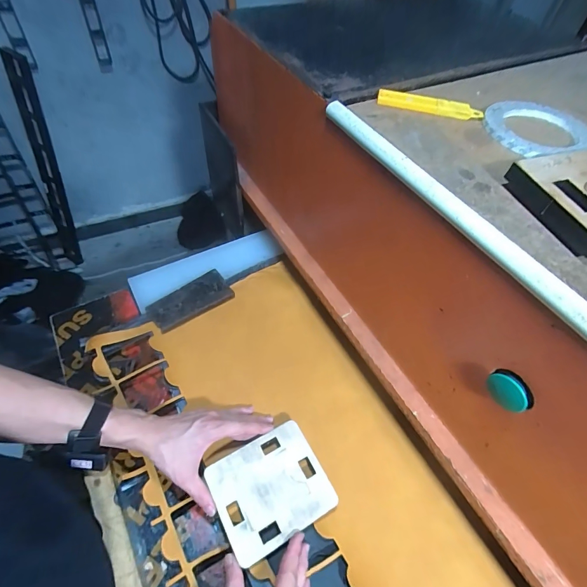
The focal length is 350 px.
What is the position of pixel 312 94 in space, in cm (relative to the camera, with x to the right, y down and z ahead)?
(2.5, -26.0, 46.1)

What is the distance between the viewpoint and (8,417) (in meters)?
0.384

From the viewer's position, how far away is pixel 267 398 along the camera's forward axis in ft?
1.890

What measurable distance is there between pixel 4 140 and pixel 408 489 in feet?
6.020

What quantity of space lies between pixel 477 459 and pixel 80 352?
24.95 inches

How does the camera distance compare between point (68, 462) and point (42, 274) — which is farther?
point (42, 274)

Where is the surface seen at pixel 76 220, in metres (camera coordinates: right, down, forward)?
(-1.164, -0.394, 1.898)

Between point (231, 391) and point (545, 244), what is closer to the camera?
point (545, 244)

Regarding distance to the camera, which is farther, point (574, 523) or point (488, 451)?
point (488, 451)

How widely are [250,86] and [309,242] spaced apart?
321mm

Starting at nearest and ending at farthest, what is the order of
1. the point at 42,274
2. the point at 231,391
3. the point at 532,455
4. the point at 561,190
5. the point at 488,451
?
the point at 561,190 → the point at 532,455 → the point at 488,451 → the point at 231,391 → the point at 42,274

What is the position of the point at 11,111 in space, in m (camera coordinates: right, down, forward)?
(-1.082, -0.699, 1.358)

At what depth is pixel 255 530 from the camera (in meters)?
0.447

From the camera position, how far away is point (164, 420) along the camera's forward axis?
0.487 metres

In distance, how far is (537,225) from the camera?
32.3cm

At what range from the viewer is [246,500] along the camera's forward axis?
1.532ft

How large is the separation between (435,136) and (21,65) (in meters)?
1.555

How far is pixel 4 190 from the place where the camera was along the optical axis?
1.569 metres

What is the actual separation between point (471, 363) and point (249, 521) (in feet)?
1.103

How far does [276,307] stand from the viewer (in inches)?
26.76

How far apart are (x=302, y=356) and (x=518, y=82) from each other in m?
0.535

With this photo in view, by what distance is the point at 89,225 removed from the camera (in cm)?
197.3

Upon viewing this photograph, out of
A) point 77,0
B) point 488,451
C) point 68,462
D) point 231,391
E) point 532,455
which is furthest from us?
point 77,0
